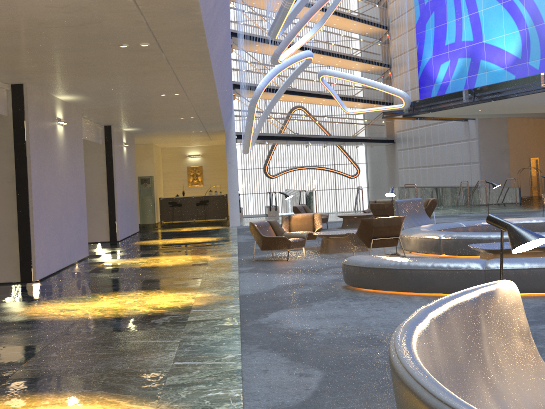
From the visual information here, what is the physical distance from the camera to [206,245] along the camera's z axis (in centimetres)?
2245

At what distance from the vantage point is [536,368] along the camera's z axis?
415 cm

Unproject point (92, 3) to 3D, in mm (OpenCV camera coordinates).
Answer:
(-1864, -2082, 9071)

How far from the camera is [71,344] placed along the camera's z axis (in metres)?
8.86

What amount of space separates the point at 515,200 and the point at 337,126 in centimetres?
1531

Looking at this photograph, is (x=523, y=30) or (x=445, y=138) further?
(x=445, y=138)

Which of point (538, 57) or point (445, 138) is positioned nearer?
point (538, 57)

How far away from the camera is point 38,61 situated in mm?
12832

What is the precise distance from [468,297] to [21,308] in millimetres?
9124

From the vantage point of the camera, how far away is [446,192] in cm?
5106

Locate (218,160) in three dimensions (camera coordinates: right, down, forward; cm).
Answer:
(-262, -214, 4293)

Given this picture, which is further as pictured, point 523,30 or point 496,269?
point 523,30

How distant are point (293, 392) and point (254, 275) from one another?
8.14 metres

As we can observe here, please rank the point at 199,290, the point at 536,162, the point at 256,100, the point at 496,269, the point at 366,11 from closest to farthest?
the point at 496,269 < the point at 199,290 < the point at 256,100 < the point at 536,162 < the point at 366,11

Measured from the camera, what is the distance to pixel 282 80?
1887 inches

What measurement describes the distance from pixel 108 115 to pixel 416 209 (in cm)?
848

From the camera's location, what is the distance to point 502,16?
34.8 metres

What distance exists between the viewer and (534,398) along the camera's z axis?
3997 mm

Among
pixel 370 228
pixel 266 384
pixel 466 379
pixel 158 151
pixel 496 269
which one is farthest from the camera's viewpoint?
pixel 158 151

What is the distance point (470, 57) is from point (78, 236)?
22.8 metres

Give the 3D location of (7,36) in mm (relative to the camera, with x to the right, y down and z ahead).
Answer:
(-3231, -2048, 10671)

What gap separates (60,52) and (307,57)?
72.9 feet

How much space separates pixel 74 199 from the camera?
1916 centimetres
